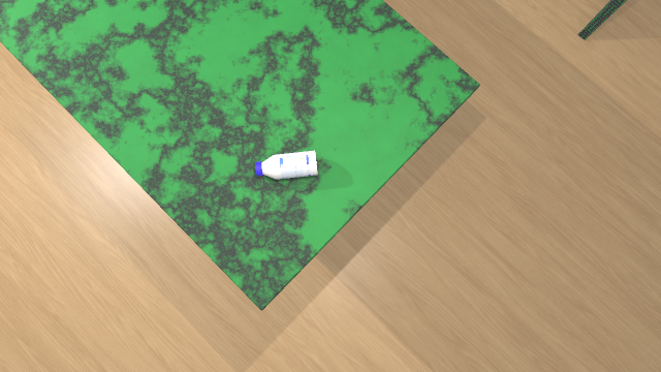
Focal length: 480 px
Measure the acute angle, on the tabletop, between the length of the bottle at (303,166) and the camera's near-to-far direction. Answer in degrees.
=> 80
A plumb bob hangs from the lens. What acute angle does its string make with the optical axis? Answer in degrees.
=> 12
